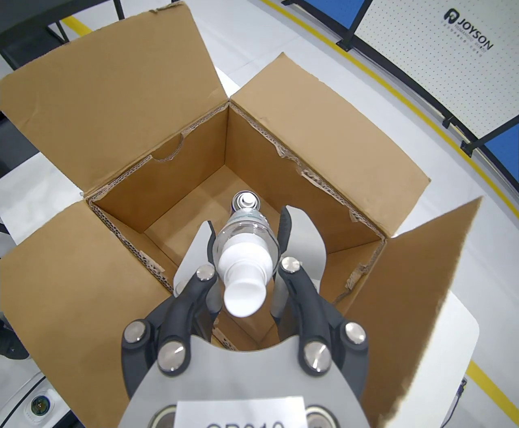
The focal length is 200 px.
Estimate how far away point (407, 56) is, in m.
1.546
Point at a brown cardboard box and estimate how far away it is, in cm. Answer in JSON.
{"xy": [134, 116], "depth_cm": 21.7}
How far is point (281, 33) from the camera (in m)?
1.699
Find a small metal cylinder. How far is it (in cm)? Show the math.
Location: (245, 198)
Opposite edges: (231, 202), (259, 199)
Span in pixels = √((259 − 231)² + (202 − 199)²) = 28 px
Real span ≈ 4.3 cm
Depth = focal length × real span ÷ span in pixels = 200 × 4.3 ÷ 28 = 30.7 cm
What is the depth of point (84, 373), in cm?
15.1
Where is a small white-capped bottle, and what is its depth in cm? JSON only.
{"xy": [245, 249], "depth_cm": 8.6}
